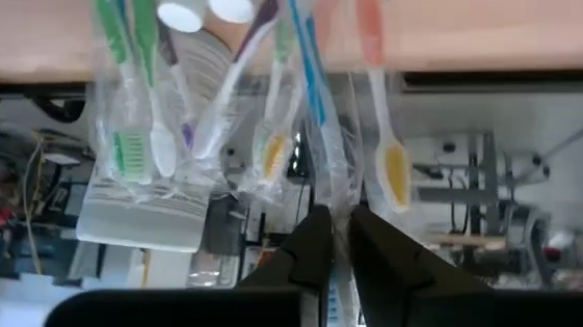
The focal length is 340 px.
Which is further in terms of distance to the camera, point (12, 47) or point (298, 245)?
point (12, 47)

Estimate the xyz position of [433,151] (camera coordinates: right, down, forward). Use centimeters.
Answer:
(121.0, -10.7, 280.0)

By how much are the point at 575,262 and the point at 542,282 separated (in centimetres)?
278.4

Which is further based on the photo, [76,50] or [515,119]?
[515,119]

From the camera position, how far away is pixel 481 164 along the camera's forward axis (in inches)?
98.90

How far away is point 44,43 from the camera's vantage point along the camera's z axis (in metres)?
0.40

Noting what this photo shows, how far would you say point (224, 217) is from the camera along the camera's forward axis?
3.66 m

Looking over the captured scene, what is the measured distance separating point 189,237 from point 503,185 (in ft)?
10.07

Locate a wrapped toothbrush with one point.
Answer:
(323,175)

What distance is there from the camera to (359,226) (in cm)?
8.9

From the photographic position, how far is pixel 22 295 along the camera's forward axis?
4.17m

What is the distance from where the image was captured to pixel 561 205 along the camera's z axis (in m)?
3.49

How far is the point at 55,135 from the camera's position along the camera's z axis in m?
3.70

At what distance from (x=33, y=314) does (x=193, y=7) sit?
542.8 centimetres

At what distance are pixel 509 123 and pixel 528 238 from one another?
1143 mm

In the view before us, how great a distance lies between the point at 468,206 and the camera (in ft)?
8.55

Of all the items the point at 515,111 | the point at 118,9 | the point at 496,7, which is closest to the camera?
the point at 118,9

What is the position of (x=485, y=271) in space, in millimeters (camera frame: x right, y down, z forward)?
(1481, 823, 2493)
